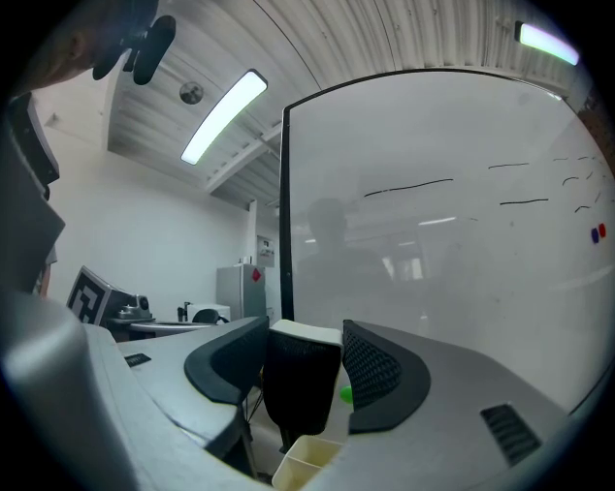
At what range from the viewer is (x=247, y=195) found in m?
2.897

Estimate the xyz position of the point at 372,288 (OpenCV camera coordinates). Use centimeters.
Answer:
(7.8, 5.2, 16.7)

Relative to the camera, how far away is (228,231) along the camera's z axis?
8.398 ft

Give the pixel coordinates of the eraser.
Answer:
[303,383]

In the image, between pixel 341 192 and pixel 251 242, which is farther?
pixel 251 242

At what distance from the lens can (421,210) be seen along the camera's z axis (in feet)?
0.513

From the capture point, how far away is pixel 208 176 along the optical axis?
7.105ft

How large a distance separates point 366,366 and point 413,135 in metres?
0.306

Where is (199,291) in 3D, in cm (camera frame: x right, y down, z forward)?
(-165.6, 70.4, 190.9)

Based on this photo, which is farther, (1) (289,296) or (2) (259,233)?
(2) (259,233)

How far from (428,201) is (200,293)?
2644mm

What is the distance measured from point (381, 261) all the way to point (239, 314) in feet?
7.339

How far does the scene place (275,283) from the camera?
9.970 ft

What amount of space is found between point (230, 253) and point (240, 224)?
655 mm

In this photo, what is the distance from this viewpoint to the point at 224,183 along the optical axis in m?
2.438

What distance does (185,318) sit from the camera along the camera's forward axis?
150.8 cm

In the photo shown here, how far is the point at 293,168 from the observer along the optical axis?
0.264m

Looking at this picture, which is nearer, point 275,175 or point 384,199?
point 384,199
